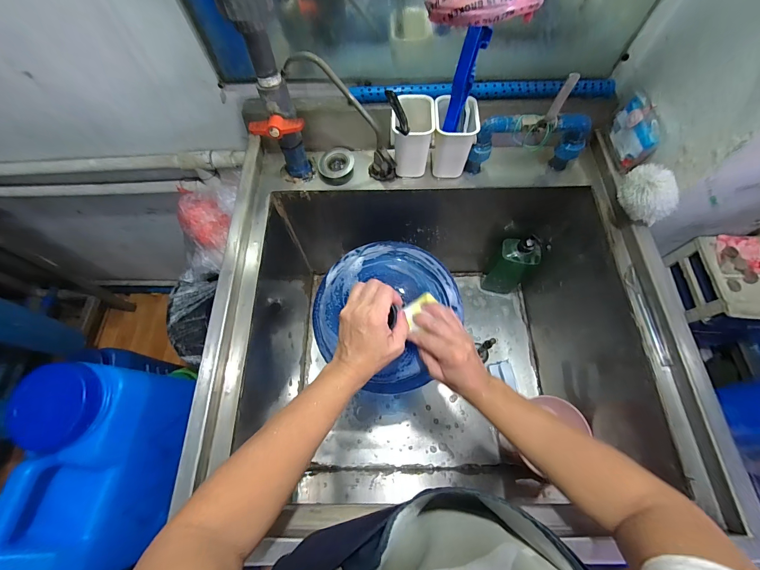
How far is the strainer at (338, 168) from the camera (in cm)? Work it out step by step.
Endpoints: (336, 147), (336, 185)
Physical size ≈ 7.5 cm
Size in the image = 185 − 147 = 38 px
Focal length ≈ 330 px
Distance = focal length × physical size / size in the image = 330 × 7.5 / 38 = 65.1 cm
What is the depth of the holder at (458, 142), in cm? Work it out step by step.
Endpoints: (449, 95), (443, 178)
Physical size ≈ 15.1 cm
Size in the image = √((449 − 443)² + (178 − 95)²) = 83 px
Distance = focal length × physical size / size in the image = 330 × 15.1 / 83 = 60.0 cm
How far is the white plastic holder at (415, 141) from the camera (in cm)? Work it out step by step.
Endpoints: (412, 94), (412, 178)
Physical size ≈ 15.1 cm
Size in the image = 178 − 94 = 84 px
Distance = focal length × physical size / size in the image = 330 × 15.1 / 84 = 59.3 cm
